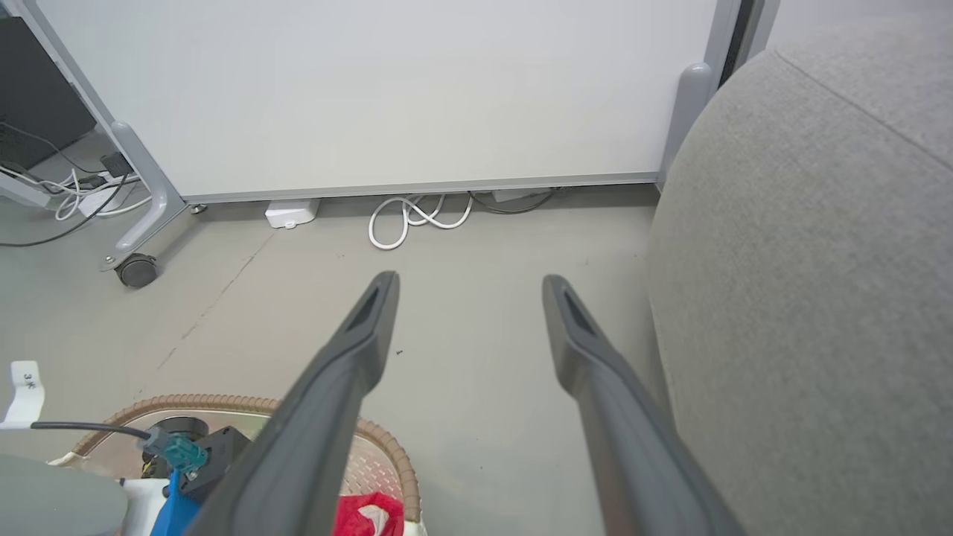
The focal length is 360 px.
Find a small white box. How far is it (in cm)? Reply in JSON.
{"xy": [291, 214], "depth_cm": 73.9}
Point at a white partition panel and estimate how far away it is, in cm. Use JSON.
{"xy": [372, 90], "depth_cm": 54.6}
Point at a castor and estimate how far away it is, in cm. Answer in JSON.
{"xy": [136, 270], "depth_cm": 64.7}
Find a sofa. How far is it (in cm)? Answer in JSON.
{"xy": [819, 297], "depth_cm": 13.7}
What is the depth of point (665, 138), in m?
0.548
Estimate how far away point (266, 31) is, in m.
0.503
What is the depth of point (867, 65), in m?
0.164
